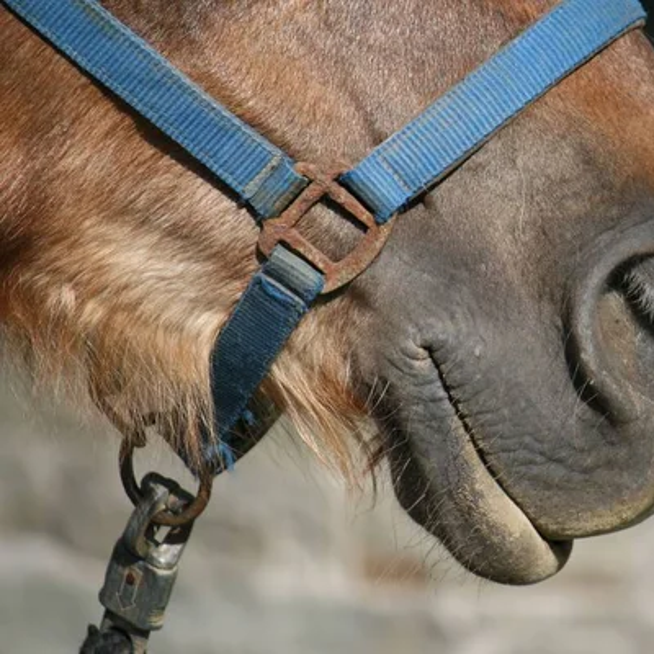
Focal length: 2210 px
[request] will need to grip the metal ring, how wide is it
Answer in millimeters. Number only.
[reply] 40
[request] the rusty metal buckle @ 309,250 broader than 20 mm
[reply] Yep.
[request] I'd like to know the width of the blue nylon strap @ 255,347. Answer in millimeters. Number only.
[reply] 24
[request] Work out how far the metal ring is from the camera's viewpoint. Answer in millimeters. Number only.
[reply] 918
